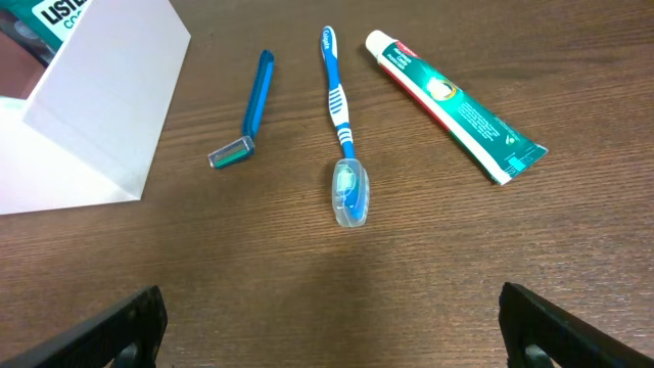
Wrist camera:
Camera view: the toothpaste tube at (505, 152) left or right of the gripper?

Right for the toothpaste tube at (505, 152).

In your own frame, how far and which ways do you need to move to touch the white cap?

Travel 39 mm to the right, 65 mm up and 192 mm forward.

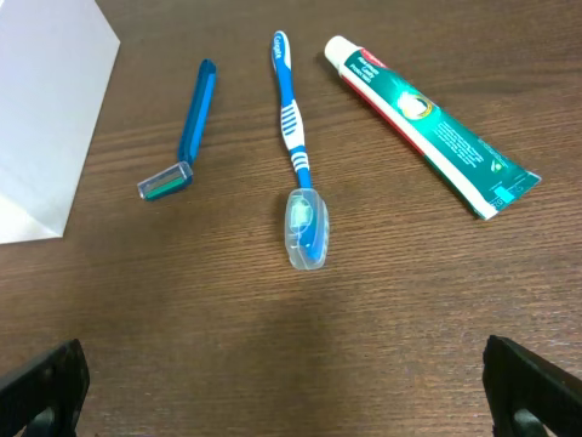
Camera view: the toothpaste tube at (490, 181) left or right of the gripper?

Right for the toothpaste tube at (490, 181).

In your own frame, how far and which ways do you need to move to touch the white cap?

Travel 39 mm to the right, 65 mm up and 193 mm forward.

